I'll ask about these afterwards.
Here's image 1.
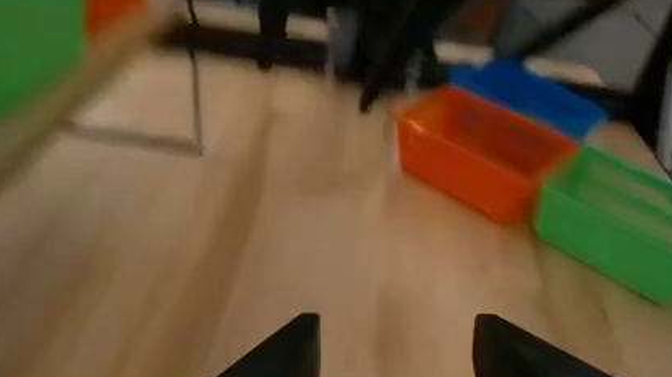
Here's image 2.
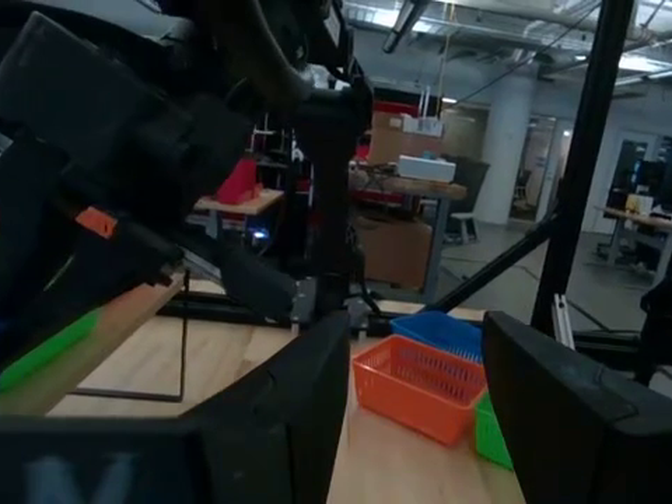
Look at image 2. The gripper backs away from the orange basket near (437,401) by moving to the left.
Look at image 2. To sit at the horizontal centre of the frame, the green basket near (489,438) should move left.
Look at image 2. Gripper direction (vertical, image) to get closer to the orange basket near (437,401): down.
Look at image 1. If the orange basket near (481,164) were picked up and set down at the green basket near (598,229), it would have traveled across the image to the right.
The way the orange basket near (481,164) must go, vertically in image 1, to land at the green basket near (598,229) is down.
